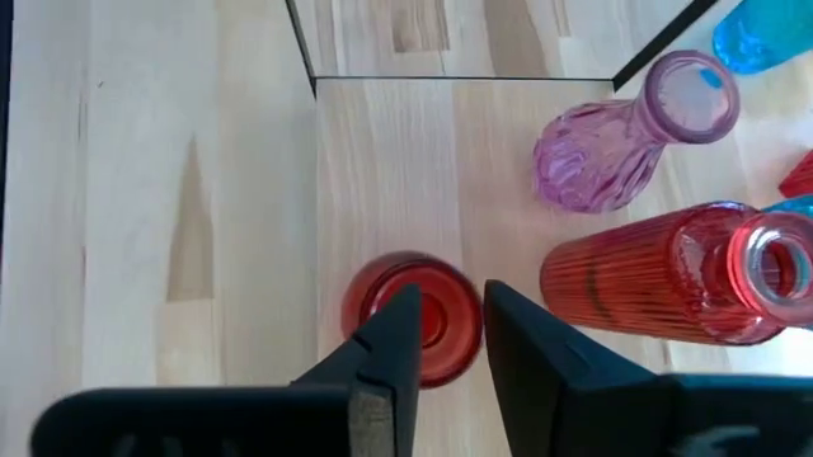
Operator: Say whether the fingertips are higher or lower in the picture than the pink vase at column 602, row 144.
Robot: lower
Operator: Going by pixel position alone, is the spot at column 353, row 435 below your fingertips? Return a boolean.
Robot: true
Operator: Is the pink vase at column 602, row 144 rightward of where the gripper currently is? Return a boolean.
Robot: true
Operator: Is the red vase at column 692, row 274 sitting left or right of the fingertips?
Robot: right
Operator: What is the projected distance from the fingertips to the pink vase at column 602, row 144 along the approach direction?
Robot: 10.0cm
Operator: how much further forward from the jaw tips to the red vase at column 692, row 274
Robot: 3.3cm
